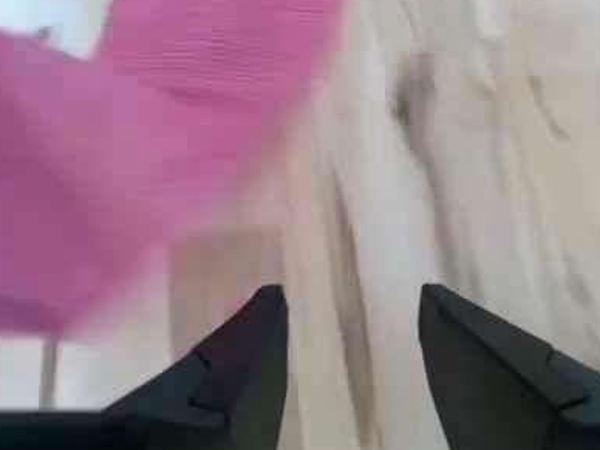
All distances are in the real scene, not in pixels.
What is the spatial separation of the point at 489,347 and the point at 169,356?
129 millimetres

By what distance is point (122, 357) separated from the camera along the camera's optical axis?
179mm

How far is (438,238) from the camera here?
168mm

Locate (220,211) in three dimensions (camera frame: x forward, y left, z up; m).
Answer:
(0.185, 0.029, 0.005)

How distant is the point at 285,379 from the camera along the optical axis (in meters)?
0.097

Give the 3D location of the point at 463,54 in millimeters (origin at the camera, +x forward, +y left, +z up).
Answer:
(180, -59, 62)

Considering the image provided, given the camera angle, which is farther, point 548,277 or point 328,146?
point 328,146

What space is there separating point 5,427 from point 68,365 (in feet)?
0.543

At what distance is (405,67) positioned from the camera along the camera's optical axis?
184mm

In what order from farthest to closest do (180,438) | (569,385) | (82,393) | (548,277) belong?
(82,393)
(548,277)
(569,385)
(180,438)

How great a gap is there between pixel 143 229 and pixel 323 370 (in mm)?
83

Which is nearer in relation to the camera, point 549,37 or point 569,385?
point 569,385

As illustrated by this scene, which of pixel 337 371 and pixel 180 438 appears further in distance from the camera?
pixel 337 371

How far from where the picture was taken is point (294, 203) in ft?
0.592

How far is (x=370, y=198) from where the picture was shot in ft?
0.575

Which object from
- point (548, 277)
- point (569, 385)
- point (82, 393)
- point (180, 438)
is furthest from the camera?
point (82, 393)

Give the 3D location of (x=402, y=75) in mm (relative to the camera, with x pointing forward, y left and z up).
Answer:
(183, -38, 55)

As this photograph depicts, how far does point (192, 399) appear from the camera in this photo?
60mm

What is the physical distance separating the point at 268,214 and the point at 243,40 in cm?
7.0

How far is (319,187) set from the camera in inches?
7.09

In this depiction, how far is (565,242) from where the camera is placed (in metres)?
0.159

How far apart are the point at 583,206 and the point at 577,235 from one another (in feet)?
0.033

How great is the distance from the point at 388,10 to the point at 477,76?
43mm
